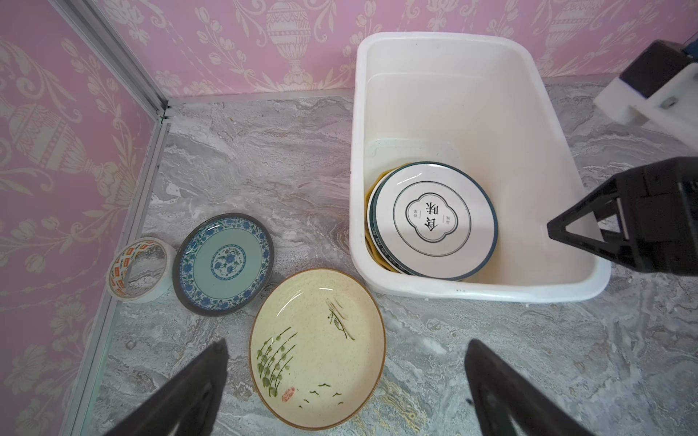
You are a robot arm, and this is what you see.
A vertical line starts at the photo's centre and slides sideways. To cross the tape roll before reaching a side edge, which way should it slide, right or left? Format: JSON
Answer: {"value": "left"}
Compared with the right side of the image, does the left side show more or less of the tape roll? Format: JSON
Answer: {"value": "more"}
